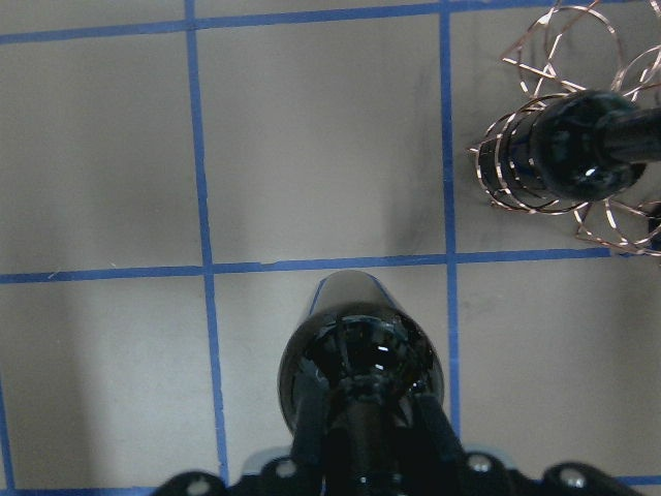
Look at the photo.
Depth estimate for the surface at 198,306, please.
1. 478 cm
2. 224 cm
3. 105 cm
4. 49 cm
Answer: 4
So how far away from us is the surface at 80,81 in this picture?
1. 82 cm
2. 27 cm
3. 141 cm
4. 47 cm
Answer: 4
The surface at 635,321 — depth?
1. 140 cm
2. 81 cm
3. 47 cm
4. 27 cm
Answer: 3
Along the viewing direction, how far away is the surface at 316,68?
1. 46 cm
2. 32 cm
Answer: 1
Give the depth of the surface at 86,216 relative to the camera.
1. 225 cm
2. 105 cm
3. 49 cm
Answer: 3
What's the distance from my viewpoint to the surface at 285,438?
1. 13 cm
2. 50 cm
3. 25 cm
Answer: 2
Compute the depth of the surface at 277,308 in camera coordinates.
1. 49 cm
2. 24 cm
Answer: 1
